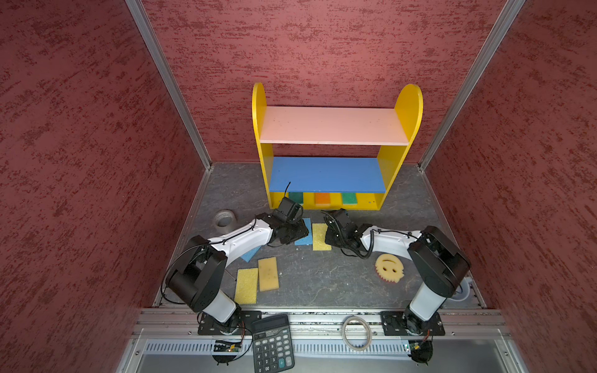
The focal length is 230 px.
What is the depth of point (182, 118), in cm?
102.1
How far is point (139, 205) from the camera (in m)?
0.758
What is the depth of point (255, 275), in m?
0.840
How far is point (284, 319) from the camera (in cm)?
72.4
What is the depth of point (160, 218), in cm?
87.2
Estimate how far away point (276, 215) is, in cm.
71.0
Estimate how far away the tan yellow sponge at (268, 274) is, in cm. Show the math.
Physical size: about 11.4 cm
Opposite edges: (266, 258), (269, 289)
Apparent size = sqrt((269 - 266)^2 + (289 - 258)^2) = 31 px
Distance = focal length * physical size / apparent size = 230 * 11.4 / 31 = 84.6 cm
